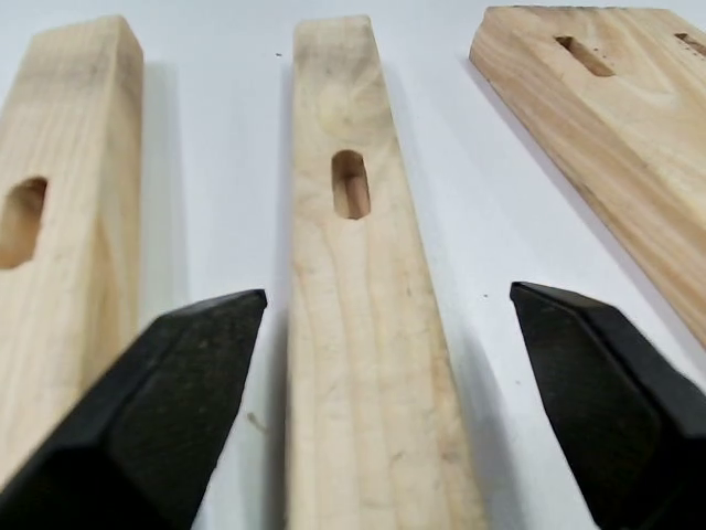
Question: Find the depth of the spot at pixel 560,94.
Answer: 15.3 cm

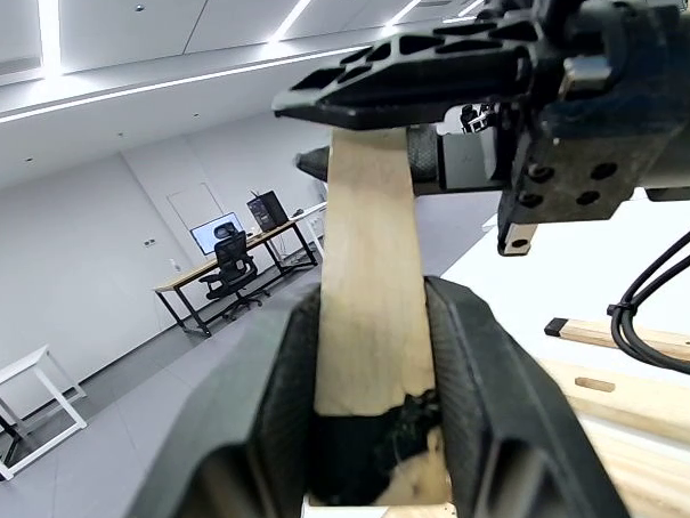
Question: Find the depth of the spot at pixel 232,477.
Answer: 5.1 cm

